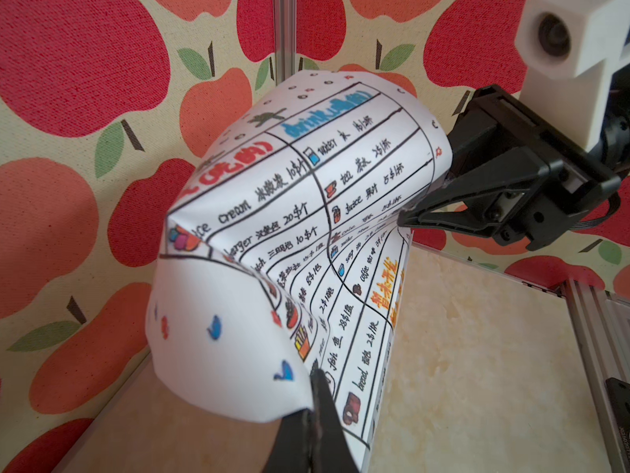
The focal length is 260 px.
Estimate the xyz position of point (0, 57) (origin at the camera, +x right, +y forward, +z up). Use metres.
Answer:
(-0.271, 0.219, 0.144)

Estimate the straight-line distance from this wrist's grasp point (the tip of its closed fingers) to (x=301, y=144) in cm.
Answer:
9.0

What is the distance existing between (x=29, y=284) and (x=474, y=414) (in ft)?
2.05

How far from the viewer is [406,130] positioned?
0.14m

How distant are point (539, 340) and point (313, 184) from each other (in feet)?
2.07

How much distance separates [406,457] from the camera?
388 millimetres

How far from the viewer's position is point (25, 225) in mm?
267

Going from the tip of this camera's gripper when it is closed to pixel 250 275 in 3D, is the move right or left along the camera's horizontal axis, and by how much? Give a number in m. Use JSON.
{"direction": "left", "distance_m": 0.021}

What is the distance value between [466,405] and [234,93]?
64.5 cm

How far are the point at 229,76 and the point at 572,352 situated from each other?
796 mm

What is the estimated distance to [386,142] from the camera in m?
0.14

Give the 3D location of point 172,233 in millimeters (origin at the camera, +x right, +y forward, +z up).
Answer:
(-48, 87, 1)

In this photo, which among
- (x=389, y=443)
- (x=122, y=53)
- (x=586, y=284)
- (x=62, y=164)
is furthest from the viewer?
(x=586, y=284)

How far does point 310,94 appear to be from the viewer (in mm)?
139

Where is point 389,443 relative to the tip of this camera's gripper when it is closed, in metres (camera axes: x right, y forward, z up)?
(0.110, 0.300, -0.236)

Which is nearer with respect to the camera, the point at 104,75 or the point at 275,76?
the point at 104,75

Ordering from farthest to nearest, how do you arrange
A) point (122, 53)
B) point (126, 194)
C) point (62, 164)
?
point (126, 194), point (122, 53), point (62, 164)

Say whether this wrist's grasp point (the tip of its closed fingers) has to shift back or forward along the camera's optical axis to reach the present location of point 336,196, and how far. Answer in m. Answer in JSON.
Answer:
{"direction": "forward", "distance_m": 0.026}

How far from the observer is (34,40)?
0.23 m

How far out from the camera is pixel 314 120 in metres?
0.13

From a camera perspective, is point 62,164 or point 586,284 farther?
point 586,284

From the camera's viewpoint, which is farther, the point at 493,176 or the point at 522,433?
the point at 522,433

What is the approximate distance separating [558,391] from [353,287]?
542 mm

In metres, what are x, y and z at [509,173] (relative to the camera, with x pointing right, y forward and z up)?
(0.110, 0.151, 0.034)

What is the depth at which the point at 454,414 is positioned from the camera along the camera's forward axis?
0.43 metres

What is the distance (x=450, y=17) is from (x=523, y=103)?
37.0 cm

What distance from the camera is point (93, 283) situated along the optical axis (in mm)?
350
